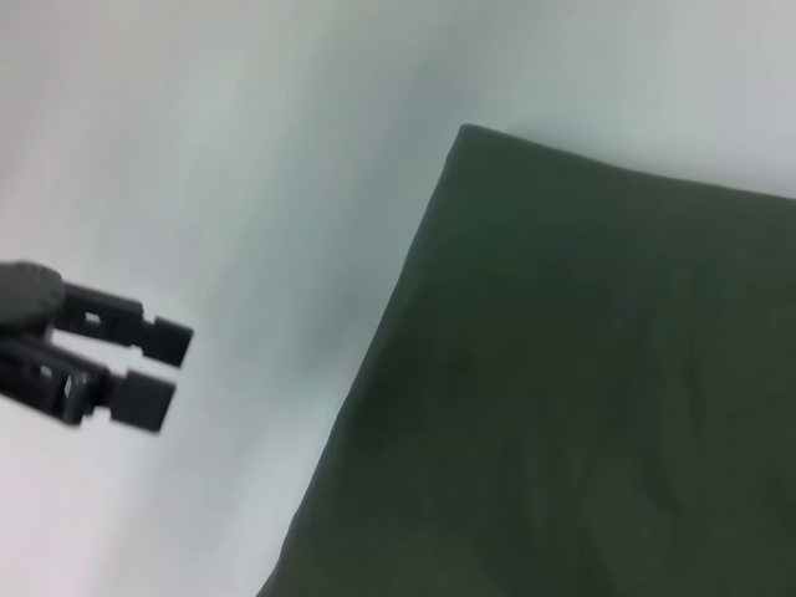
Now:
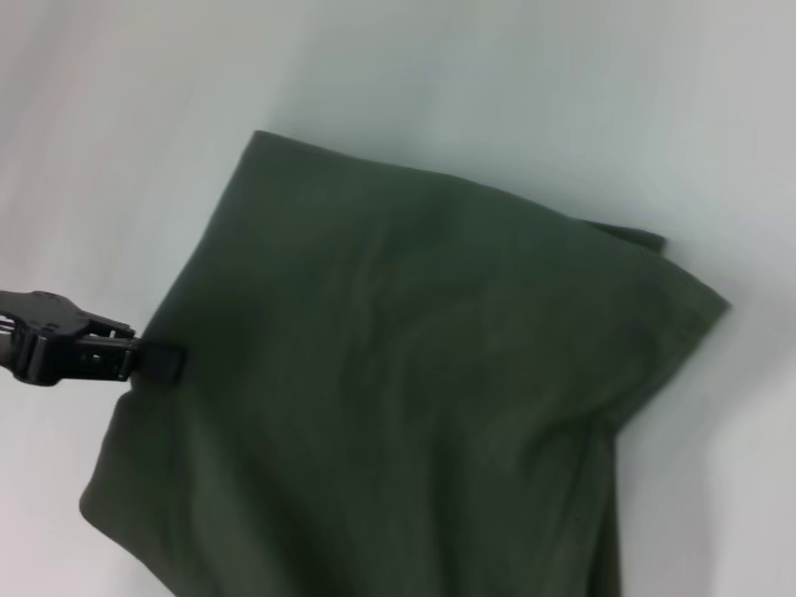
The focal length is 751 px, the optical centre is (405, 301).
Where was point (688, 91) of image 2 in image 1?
[753, 46]
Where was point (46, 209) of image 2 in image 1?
[39, 124]
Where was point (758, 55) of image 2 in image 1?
out of view
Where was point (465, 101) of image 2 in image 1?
[508, 39]
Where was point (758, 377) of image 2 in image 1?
out of view
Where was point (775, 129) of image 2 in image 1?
out of view
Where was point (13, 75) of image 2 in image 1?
out of view
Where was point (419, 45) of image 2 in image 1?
out of view
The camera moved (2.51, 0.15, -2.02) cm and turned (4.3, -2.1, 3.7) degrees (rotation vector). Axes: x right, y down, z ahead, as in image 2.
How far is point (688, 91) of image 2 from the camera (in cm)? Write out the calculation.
Match in image 1: (753, 46)
Lens distortion: small
With the camera's turn undone = (753, 46) rotated by (-4.3, 2.1, -3.7) degrees = (763, 81)
Parallax in x = 763 − 688 = 75 px
Pixels from centre = 763 − 405 = 358 px
Depth = (focal length × move right − pixels from centre × move ahead) ÷ parallax = (751 × 2.51 − 358 × (-2.02)) ÷ 75 = (1885.01 − (-723.16)) ÷ 75 = 2608.17 ÷ 75 = 34.8 cm
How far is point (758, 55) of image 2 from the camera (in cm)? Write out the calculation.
Match in image 1: out of view, so can't triangulate
Depth by eye ≈ 33.8 cm
